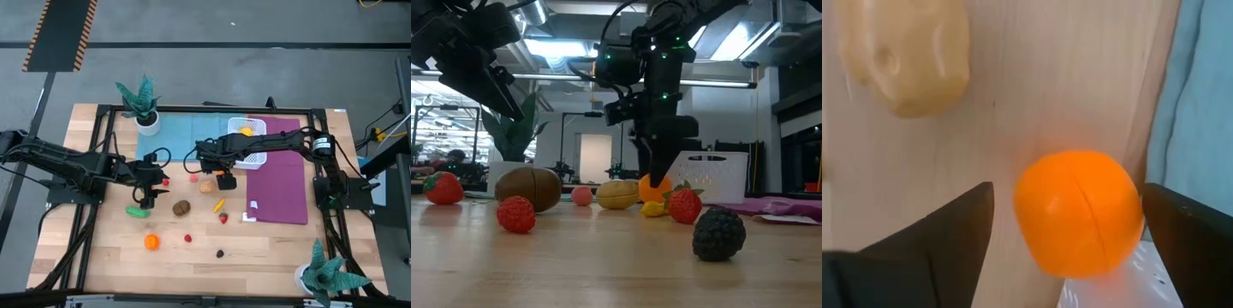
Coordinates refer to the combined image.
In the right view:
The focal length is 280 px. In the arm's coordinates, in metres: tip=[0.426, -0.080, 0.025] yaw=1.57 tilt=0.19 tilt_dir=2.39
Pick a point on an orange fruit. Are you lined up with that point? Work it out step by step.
Orange fruit: pixel (1078, 212)
Where the gripper would land: (1063, 199)
Gap right in the image ~ 0.004 m
Gap up in the image ~ -0.002 m
Image right, in the arm's axes = (cos(yaw), sin(yaw)) = (cos(1.57), sin(1.57)) = (0.001, 1.000)
Image up, in the arm's axes = (-sin(yaw), cos(yaw)) = (-1.000, 0.001)
Move = gap right * image right + gap up * image up = 0.004 * (0.001, 1.000) + (-0.002) * (-1.000, 0.001) = (0.002, 0.004) m
Goal = tip + move = (0.426, -0.080) + (0.002, 0.004) = (0.428, -0.076) m
Length of the move = sqrt(0.002**2 + 0.004**2) = 0.004 m
Lined up (within 0.02 m)? 0.004 < 0.02, so yes
